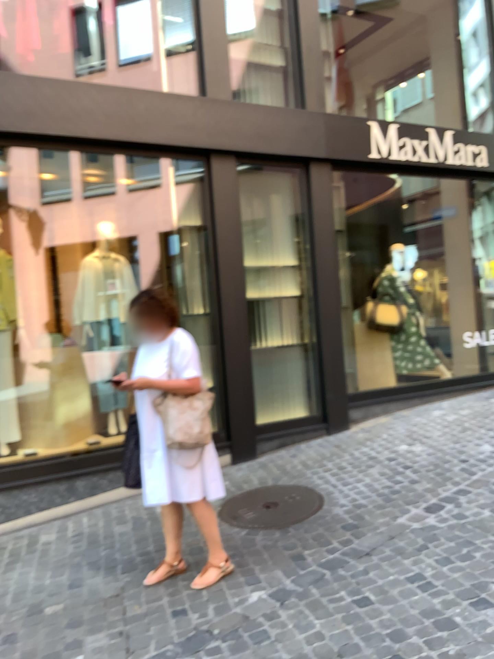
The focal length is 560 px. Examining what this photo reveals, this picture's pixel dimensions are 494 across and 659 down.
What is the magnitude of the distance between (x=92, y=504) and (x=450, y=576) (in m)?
2.73

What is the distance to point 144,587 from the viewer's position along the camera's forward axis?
2.99 meters

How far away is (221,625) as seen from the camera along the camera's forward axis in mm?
2584

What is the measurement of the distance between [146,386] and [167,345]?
241 mm

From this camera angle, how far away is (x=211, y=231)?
499cm

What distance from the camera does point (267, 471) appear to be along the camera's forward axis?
460 centimetres

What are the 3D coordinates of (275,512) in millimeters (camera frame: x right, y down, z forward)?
(185, 1249, 3770)

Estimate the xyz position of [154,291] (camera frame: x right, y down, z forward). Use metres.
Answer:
(-0.52, -0.21, 3.12)

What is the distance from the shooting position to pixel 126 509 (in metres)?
4.12

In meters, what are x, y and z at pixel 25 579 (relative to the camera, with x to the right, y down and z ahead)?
(-1.32, 1.49, 3.30)

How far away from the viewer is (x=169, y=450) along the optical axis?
2.90 m

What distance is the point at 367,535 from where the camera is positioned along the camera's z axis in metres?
3.23

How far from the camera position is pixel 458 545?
9.54 feet

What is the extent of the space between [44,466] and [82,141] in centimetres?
255

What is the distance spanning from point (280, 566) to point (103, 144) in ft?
11.3

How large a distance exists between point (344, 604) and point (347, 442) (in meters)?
2.48

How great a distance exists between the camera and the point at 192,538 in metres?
3.43
